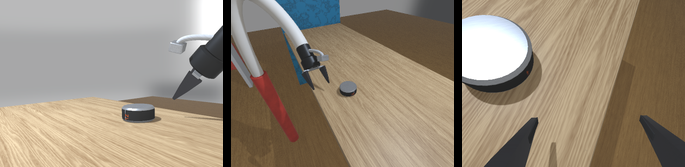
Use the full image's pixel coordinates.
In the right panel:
How much extra depth does the point at (667, 120) have over the point at (611, 23)? I need it in centimetres. Digits only.

81.5

How distant is the can at (486, 53) from the point at (536, 88)? I need it in centimetres. Digits only.

6.4

Which of these is closer to the viewer: the point at (637, 146) or the point at (504, 117)?

point at (504, 117)

I'd like the distance from the camera to the point at (536, 88). I need it in centimetres. Digits only.

17.1

